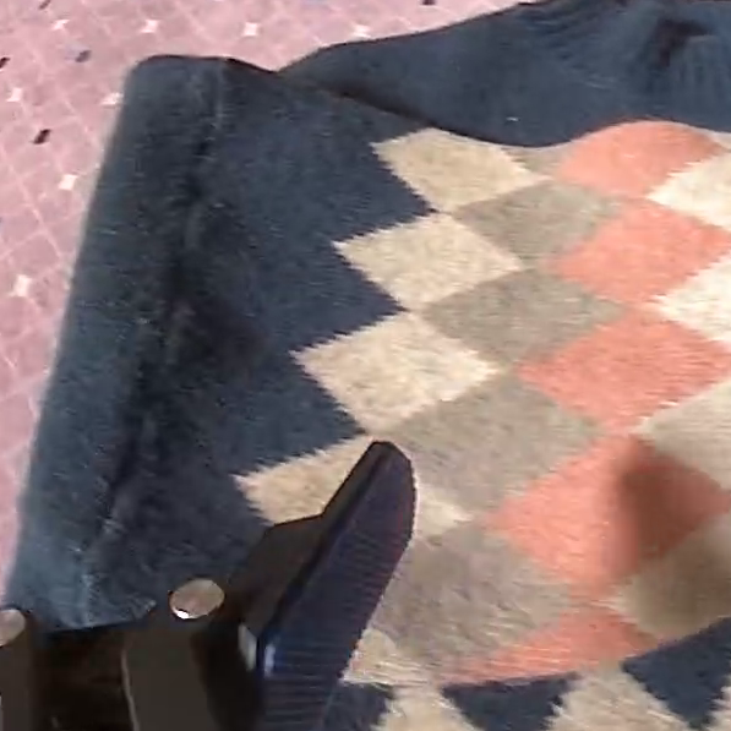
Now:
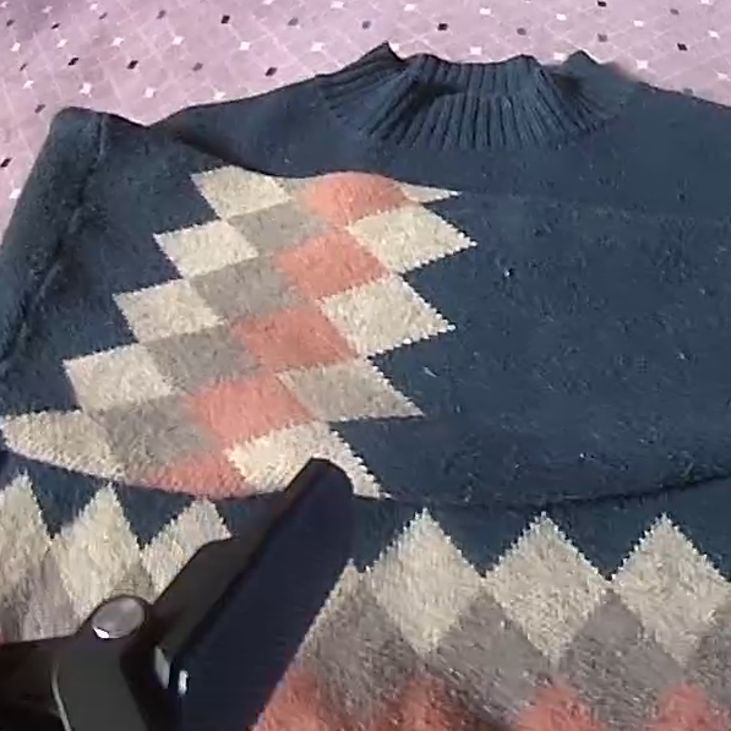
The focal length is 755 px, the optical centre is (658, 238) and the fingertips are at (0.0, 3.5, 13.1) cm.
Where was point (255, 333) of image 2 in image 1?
[562, 374]
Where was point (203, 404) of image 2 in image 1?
[526, 525]
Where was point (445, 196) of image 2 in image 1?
out of view
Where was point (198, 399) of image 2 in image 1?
[514, 517]
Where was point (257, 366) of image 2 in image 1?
[589, 426]
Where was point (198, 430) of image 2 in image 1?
[535, 574]
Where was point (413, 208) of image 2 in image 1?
out of view
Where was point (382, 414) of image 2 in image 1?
out of view
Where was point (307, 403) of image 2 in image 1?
[704, 466]
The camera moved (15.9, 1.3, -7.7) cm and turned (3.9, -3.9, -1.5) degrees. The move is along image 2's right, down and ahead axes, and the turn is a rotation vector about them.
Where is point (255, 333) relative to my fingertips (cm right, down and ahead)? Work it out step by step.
Match in image 1: (562, 374)
Lens distortion: too large to triangulate
Estimated depth ≈ 27.0 cm
Right of the camera ≈ -16.2 cm
Down from the camera ≈ 3.8 cm
Offset = (right, down, depth) - fingertips = (-16.2, 3.8, 27.0) - (0.0, 3.5, 13.1) = (-16.2, 0.3, 13.9) cm
Between the fingers? no
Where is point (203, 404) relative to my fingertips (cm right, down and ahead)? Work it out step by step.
Match in image 1: (526, 525)
Lens distortion: too large to triangulate
Estimated depth ≈ 24.0 cm
Right of the camera ≈ -17.0 cm
Down from the camera ≈ 6.2 cm
Offset = (right, down, depth) - fingertips = (-17.0, 6.2, 24.0) - (0.0, 3.5, 13.1) = (-17.0, 2.7, 10.9) cm
Between the fingers? no
